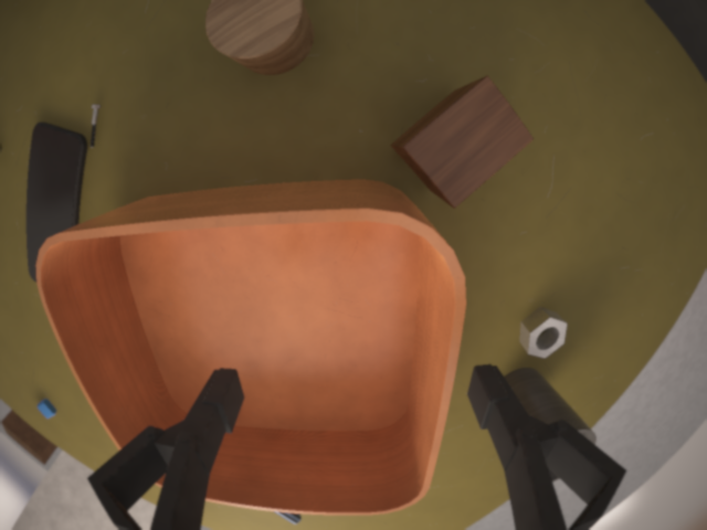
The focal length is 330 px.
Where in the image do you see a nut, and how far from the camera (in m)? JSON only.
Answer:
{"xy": [548, 338], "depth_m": 0.221}

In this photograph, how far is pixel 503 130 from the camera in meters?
0.13

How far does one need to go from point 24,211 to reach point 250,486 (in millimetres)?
312

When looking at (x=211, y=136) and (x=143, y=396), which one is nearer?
(x=211, y=136)

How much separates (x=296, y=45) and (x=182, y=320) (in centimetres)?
20.0

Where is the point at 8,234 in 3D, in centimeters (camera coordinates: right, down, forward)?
(-34.7, -3.1, 20.0)

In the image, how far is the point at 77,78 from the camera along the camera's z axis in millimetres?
156

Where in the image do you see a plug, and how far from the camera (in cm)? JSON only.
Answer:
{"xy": [46, 409], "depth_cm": 27.8}

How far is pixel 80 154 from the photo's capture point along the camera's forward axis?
0.17m

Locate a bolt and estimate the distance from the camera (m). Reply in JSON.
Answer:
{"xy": [94, 124], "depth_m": 0.166}

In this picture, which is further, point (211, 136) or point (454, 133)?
point (211, 136)

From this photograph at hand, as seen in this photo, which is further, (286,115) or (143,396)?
(143,396)

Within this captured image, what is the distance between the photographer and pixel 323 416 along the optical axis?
25.5 centimetres

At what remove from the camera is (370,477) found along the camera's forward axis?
21.5 cm

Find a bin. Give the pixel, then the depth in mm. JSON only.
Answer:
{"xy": [276, 315], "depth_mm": 219}

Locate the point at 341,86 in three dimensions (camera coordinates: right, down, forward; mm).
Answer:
(-7, -101, 168)

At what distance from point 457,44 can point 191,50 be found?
161 millimetres

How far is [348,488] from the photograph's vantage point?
0.21 m

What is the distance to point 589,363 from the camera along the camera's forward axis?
242mm

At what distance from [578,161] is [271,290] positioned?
22.5 cm

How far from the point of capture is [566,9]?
139 millimetres

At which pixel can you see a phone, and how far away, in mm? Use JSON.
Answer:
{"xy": [52, 186], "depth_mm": 177}
